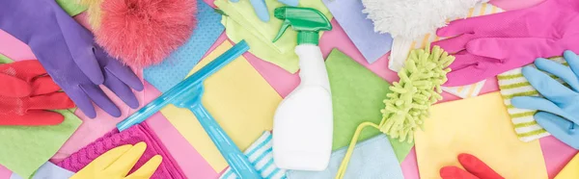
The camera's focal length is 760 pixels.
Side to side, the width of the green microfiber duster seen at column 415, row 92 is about 0.07 meters.
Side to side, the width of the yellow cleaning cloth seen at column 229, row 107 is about 0.17 meters.
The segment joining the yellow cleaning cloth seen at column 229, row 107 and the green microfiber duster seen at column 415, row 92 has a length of 0.32 meters.
